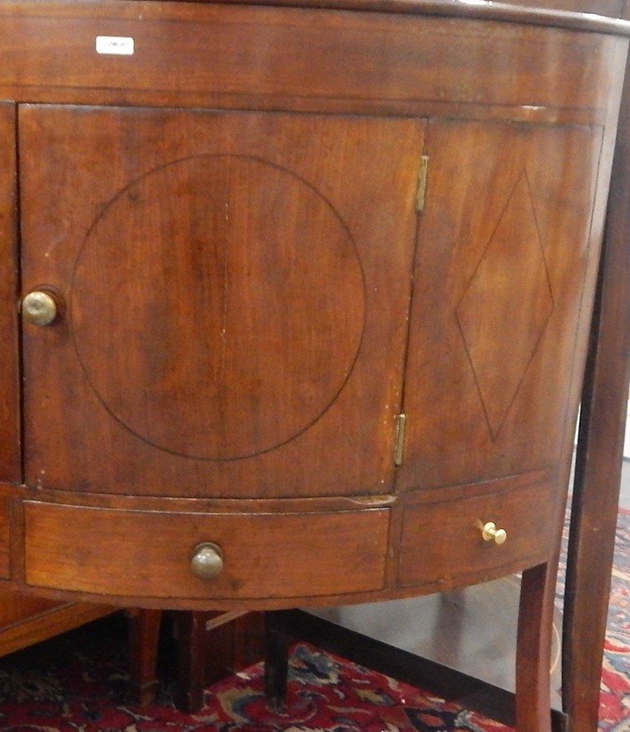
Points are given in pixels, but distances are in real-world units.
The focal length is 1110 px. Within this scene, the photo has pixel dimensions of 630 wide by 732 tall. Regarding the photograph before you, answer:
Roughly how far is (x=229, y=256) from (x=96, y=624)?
1.26 meters

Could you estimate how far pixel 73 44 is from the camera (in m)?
0.93

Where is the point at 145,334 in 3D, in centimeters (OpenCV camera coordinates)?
(-15, -3, 98)

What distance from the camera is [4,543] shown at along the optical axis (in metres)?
1.04

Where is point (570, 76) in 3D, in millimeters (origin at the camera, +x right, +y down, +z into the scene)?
(235, -267, 1065)

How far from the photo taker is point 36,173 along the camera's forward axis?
0.96m

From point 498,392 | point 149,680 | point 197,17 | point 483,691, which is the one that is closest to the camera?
point 197,17

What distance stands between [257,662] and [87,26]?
1.28 meters

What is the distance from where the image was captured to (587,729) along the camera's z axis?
4.60ft

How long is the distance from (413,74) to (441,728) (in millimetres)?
1143

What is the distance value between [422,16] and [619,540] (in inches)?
77.2

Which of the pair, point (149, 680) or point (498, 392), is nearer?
point (498, 392)

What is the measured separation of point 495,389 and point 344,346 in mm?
176

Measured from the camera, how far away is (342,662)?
197 centimetres

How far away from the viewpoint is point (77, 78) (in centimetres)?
94

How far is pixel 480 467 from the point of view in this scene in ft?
3.62

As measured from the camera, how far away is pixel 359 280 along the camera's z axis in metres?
1.00

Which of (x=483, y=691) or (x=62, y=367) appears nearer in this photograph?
(x=62, y=367)

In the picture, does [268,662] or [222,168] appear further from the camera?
[268,662]

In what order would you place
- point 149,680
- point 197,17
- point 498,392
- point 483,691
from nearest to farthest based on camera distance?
point 197,17 < point 498,392 < point 483,691 < point 149,680

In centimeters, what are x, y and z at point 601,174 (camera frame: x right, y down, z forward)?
(29, -19, 115)

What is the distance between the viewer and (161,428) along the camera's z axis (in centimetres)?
100

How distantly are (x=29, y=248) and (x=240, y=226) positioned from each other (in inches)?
7.4
